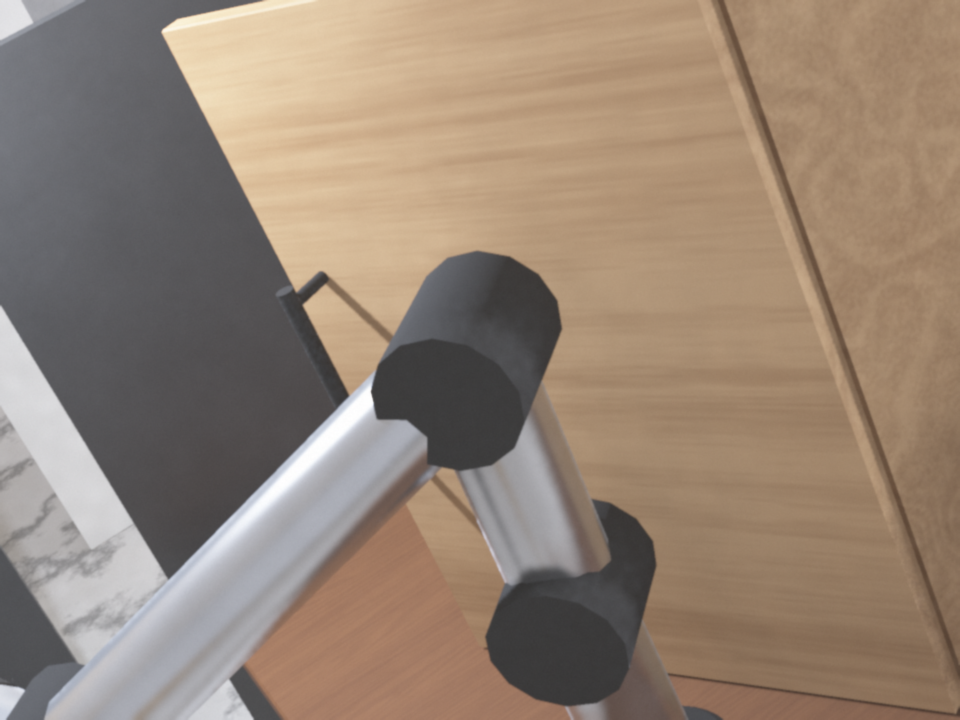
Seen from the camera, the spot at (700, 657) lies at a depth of 100.2 cm.
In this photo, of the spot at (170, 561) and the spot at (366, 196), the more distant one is the spot at (170, 561).
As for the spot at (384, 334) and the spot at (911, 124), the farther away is the spot at (384, 334).
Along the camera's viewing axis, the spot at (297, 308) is 95.9 cm out.
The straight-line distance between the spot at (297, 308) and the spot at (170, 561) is 46.2 cm.
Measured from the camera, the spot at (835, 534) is 87.5 cm away.
